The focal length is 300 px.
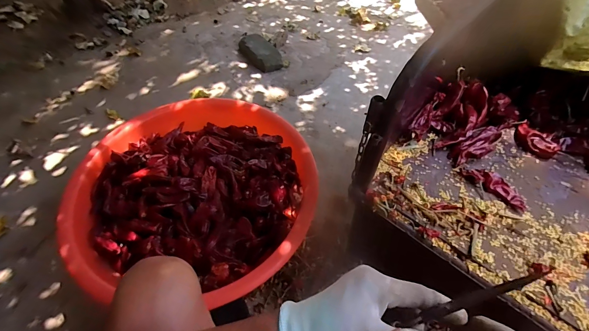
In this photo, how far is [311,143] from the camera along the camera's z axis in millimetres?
1108

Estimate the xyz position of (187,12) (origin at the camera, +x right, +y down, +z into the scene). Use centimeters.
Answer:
(-55.3, -79.2, 155.7)

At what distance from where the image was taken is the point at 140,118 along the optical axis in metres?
0.853

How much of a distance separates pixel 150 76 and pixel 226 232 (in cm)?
89.2

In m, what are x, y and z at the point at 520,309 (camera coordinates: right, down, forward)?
(0.290, 0.185, 0.387)

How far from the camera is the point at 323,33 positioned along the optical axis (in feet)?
5.074

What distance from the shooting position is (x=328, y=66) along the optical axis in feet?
4.562

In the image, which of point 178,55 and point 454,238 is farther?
point 178,55

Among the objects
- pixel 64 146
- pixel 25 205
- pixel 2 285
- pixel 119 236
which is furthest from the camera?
pixel 64 146

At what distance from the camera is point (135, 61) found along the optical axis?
1293mm

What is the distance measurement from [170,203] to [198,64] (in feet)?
2.517

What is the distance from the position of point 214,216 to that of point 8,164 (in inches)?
32.11

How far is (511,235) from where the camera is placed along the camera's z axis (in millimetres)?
444

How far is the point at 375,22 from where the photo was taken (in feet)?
5.363

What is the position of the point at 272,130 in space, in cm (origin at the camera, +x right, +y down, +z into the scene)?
(-6.4, -10.1, 86.7)

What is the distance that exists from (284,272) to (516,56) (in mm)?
700

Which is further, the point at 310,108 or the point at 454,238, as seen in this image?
the point at 310,108

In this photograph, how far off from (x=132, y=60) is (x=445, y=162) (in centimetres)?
130.7

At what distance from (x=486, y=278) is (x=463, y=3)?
0.378 meters

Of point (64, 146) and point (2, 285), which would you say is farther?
point (64, 146)

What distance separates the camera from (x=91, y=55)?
4.242ft

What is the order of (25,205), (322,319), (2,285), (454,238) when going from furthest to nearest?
(25,205) → (2,285) → (454,238) → (322,319)

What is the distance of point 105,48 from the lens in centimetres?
132.5
